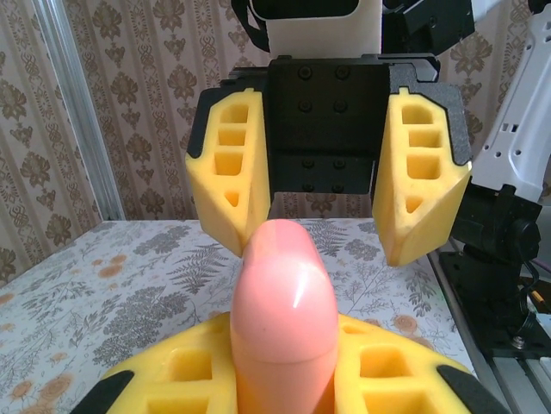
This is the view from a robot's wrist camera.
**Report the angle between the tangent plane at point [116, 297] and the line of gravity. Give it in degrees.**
90

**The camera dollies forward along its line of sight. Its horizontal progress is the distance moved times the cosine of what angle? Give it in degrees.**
22

